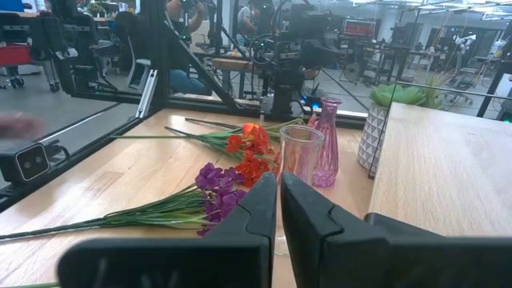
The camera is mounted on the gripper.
[request] Answer false or true: the stem at (97, 222) is to the right of the pink vase at (326, 168).
[reply] false
[request] If you counted objects on each side of the photo's vertical midline, which side's count, right or left, would leave out the stem at (97, 222)?
[reply] right
